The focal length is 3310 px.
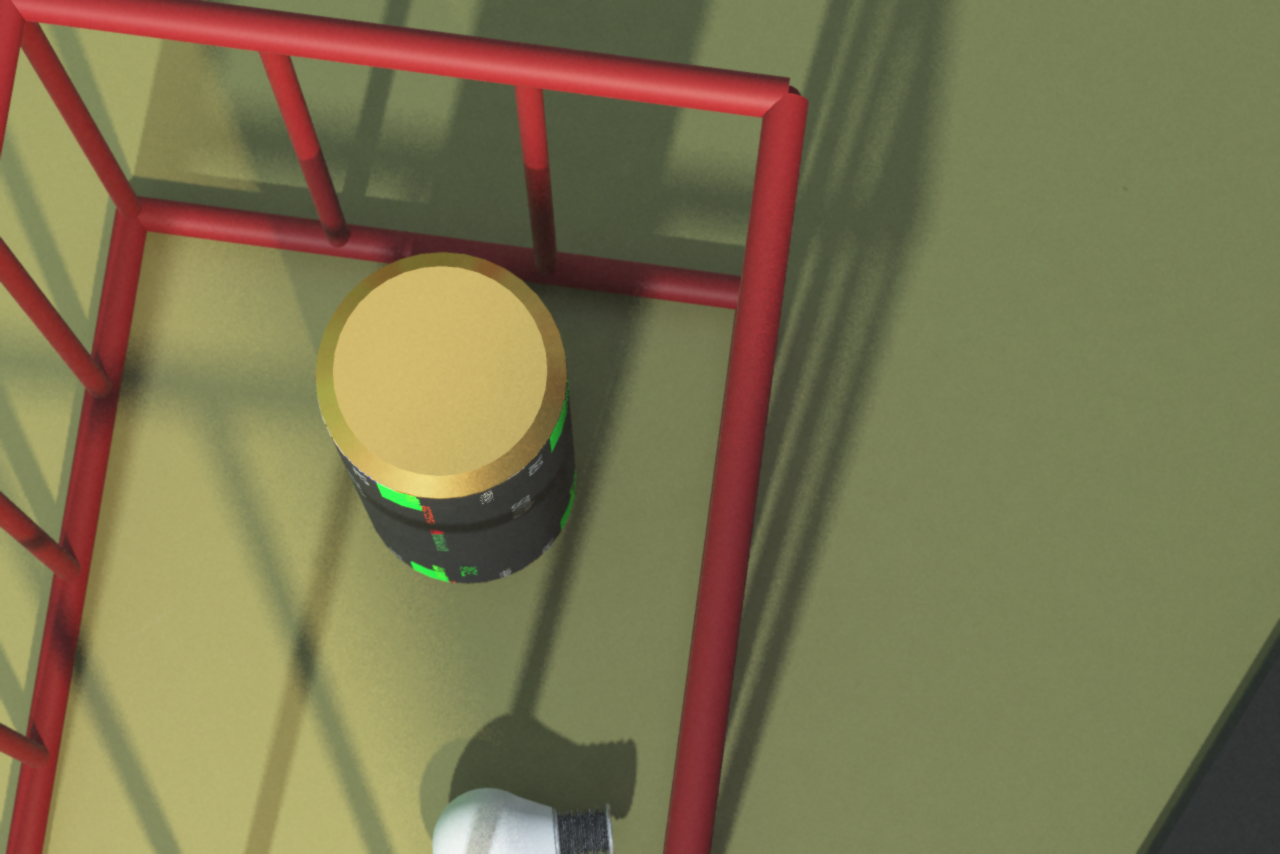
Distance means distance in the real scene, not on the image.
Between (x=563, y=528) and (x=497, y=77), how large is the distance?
19.0 cm

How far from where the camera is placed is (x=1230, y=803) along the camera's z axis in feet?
2.632

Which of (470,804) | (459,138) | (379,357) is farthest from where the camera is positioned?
(459,138)

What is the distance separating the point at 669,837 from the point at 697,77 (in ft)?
0.493

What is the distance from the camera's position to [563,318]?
835mm

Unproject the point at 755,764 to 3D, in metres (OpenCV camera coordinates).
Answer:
(0.028, 0.083, 0.813)

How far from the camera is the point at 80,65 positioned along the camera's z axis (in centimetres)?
84.7

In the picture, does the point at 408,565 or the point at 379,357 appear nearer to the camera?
the point at 379,357

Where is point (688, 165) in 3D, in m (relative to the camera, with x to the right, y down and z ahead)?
(0.012, -0.066, 0.842)

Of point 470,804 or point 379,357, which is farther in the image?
point 470,804

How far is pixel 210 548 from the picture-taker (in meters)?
0.823

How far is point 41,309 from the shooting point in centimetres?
72.8

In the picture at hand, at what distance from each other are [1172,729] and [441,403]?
22.6 cm

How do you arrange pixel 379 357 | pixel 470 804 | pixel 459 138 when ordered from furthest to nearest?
pixel 459 138, pixel 470 804, pixel 379 357

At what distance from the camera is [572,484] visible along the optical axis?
80.0 cm

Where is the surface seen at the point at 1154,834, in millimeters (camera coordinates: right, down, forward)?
(126, 100, 811)

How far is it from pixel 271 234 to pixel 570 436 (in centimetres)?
11.9

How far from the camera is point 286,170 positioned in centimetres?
84.2

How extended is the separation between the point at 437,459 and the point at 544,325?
3.7 cm

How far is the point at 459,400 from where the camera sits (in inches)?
27.31

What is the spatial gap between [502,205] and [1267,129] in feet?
0.643

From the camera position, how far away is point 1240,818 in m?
0.801
